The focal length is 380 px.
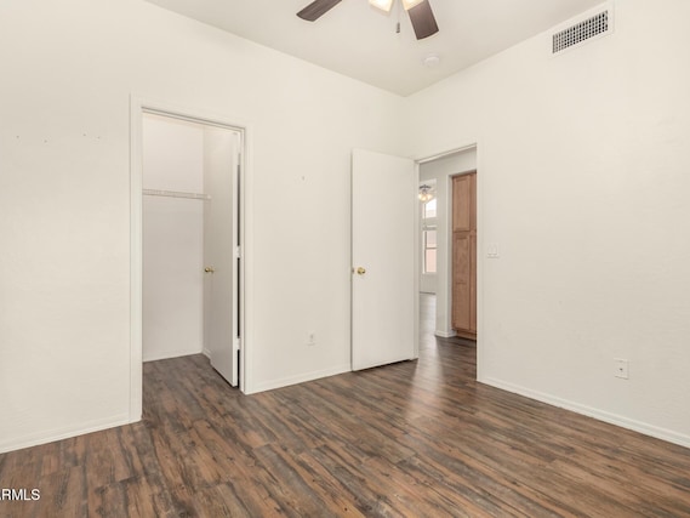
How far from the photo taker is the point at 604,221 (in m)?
2.61

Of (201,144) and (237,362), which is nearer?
(237,362)

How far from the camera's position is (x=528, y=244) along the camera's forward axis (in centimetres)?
304

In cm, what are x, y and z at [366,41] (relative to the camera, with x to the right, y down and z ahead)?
(18, -176, 306)

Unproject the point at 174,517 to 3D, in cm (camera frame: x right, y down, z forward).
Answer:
(-74, 111, 161)

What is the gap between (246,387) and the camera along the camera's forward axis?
304 cm

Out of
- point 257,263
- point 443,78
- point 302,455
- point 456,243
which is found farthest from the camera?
point 456,243

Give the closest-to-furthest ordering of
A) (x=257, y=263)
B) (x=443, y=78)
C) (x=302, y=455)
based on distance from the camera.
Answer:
(x=302, y=455) < (x=257, y=263) < (x=443, y=78)

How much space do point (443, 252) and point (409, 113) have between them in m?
2.00

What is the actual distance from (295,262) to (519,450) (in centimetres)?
213

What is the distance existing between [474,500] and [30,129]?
10.3 feet

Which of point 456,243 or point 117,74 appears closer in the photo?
point 117,74

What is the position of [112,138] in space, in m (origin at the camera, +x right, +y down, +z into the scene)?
(-1.53, -0.79, 2.46)

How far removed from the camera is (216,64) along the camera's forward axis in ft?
9.45

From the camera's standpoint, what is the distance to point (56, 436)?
228 centimetres

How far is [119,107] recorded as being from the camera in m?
2.49

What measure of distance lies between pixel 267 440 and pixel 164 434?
670 millimetres

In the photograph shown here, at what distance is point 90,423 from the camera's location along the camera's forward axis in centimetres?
239

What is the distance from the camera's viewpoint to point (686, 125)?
2.26 meters

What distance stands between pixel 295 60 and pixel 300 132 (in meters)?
0.63

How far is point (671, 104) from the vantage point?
2321 mm

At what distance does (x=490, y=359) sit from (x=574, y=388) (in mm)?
672

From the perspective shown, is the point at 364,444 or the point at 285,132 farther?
the point at 285,132
